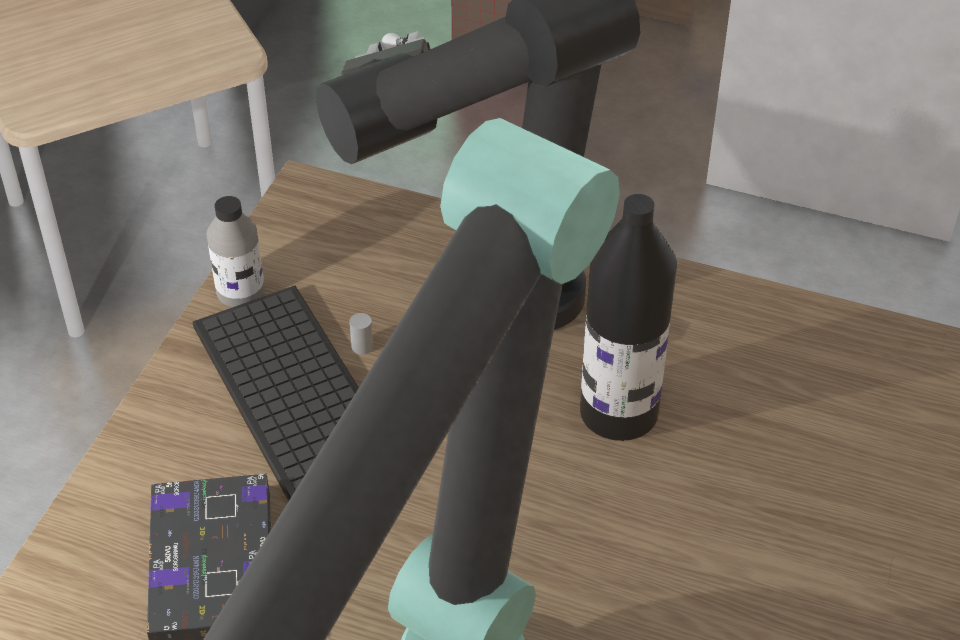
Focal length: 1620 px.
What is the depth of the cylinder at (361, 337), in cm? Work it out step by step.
Real size ≈ 4.9 cm
Endpoints: (360, 313), (362, 354)
Size in pixels = √((362 - 360)² + (354 - 313)²) = 41 px
Distance from the camera = focal length · real size / size in pixels = 1620 · 4.9 / 41 = 193.6 cm
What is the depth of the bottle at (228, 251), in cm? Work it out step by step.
Real size ≈ 5.5 cm
Endpoints: (210, 254), (258, 247)
Size in pixels = √((258 - 210)² + (254 - 247)²) = 49 px
Distance from the camera = focal length · real size / size in pixels = 1620 · 5.5 / 49 = 181.8 cm
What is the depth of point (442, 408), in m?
1.150
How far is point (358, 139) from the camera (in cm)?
169.0
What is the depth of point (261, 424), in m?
1.772
